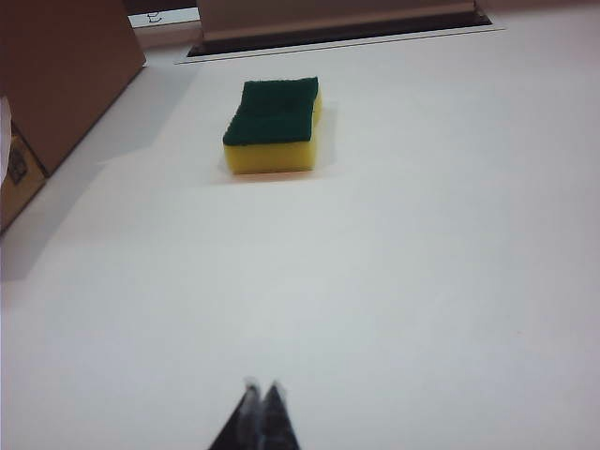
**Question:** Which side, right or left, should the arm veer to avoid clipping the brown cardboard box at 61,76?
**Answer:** right

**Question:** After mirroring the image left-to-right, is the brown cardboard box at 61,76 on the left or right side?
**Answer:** right

